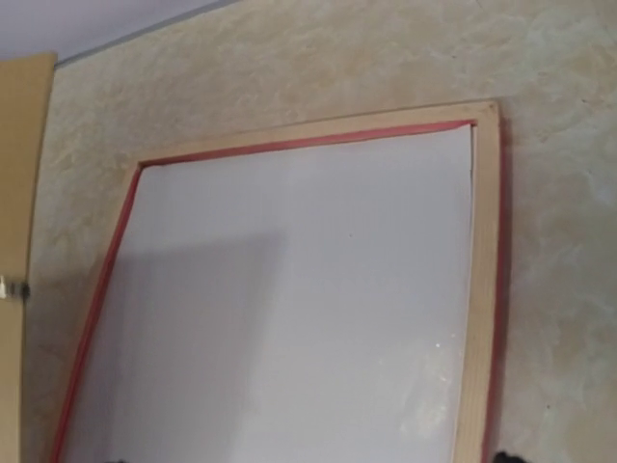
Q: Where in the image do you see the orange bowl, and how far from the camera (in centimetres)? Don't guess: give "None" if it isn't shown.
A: None
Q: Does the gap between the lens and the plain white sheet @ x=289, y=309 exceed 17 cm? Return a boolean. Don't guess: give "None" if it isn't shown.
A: True
